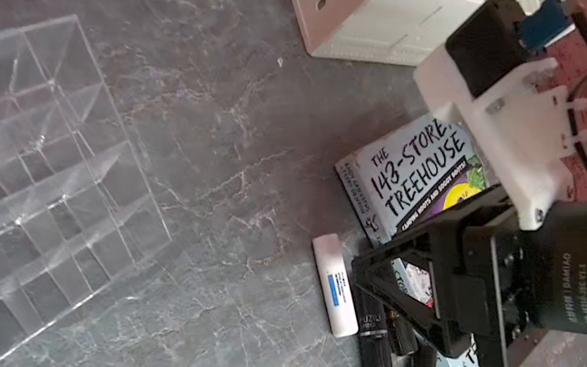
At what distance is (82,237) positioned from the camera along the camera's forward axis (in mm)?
249

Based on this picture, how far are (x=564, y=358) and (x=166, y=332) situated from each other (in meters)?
0.465

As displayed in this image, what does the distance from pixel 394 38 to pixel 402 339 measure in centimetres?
24.0

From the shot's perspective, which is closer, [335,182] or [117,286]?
[117,286]

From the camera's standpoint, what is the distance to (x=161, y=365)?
251 millimetres

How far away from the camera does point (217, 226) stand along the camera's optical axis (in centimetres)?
30.5

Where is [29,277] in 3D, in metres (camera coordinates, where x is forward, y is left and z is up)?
(0.226, 0.131, -0.044)

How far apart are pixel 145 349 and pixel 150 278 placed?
0.038m

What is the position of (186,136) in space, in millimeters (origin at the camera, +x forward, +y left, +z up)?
(314, 70, 26)

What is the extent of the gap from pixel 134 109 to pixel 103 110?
0.062 ft

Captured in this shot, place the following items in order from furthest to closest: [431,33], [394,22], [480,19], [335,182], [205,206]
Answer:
[431,33] > [394,22] > [335,182] > [205,206] > [480,19]

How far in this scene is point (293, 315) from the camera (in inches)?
12.44

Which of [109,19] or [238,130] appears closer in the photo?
[109,19]

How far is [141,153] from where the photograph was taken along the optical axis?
29.0 cm

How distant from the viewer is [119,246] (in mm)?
260

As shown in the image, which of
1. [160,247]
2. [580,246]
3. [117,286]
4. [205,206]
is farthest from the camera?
[205,206]

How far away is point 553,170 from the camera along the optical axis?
8.62 inches

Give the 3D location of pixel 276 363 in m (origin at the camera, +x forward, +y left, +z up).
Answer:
(0.295, 0.011, -0.110)

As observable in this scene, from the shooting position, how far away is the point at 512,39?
21.3cm

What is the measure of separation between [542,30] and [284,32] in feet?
0.749

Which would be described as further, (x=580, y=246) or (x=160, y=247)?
(x=160, y=247)

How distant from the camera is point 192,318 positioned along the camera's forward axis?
10.69 inches
